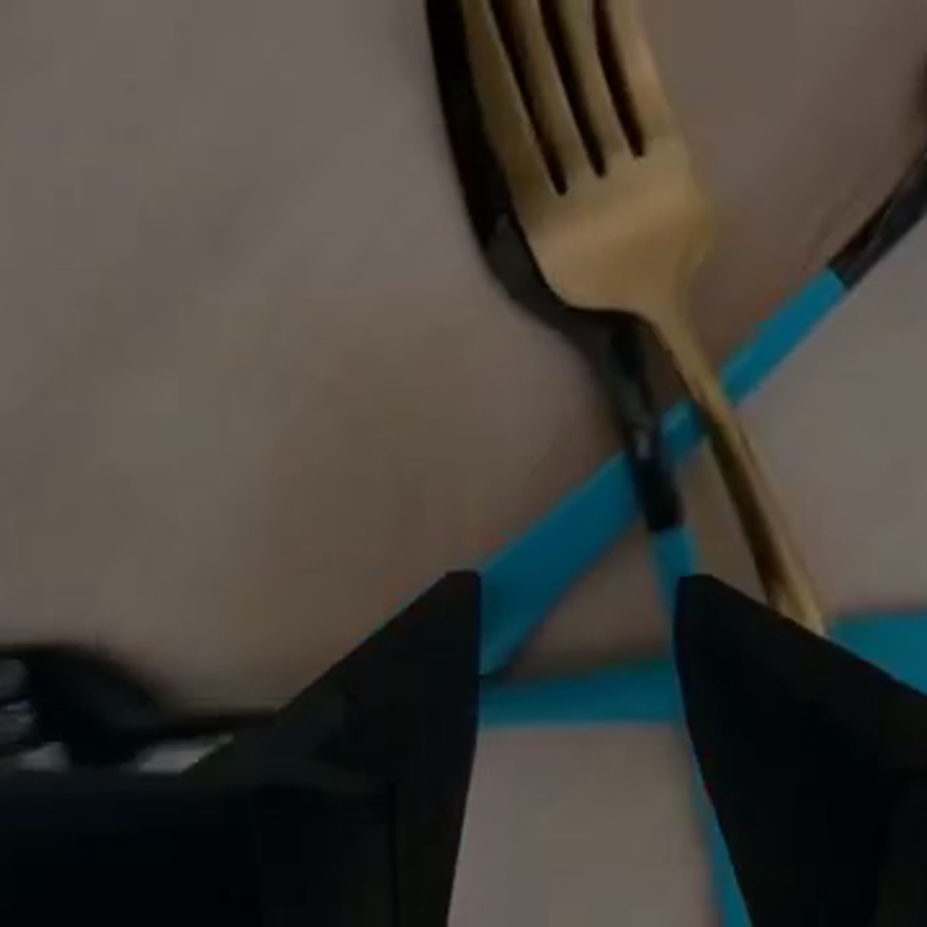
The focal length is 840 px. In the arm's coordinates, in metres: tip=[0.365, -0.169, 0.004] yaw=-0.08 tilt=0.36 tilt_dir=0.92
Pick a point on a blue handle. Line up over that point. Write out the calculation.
Blue handle: pixel (572, 693)
Spot straight below the gripper: (578, 607)
Offset right in the picture ~ -0.001 m
Offset up in the picture ~ -0.011 m
Picture right, in the arm's axes = (cos(yaw), sin(yaw)) = (cos(-0.08), sin(-0.08)) = (0.997, -0.080)
Picture up, in the arm's axes = (-sin(yaw), cos(yaw)) = (0.080, 0.997)
Move = offset right * picture right + offset up * picture up = -0.001 * (0.997, -0.080) + (-0.011) * (0.080, 0.997) = (-0.002, -0.011) m
Goal = tip + move = (0.365, -0.169) + (-0.002, -0.011) = (0.363, -0.180) m
Distance to move = sqrt((-0.002)**2 + (-0.011)**2) = 0.011 m
Lined up already (within 0.02 m)? 0.011 < 0.02, so yes
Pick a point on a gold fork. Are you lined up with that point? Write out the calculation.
Gold fork: pixel (585, 155)
Spot straight below the gripper: (578, 607)
Offset right in the picture ~ 0.000 m
Offset up in the picture ~ 0.060 m
Picture right, in the arm's axes = (cos(yaw), sin(yaw)) = (cos(-0.08), sin(-0.08)) = (0.997, -0.080)
Picture up, in the arm's axes = (-sin(yaw), cos(yaw)) = (0.080, 0.997)
Move = offset right * picture right + offset up * picture up = 0.000 * (0.997, -0.080) + 0.060 * (0.080, 0.997) = (0.005, 0.060) m
Goal = tip + move = (0.365, -0.169) + (0.005, 0.060) = (0.370, -0.109) m
Distance to move = sqrt(0.005**2 + 0.060**2) = 0.060 m
Lined up (within 0.02 m)? 0.060 >= 0.02, so no
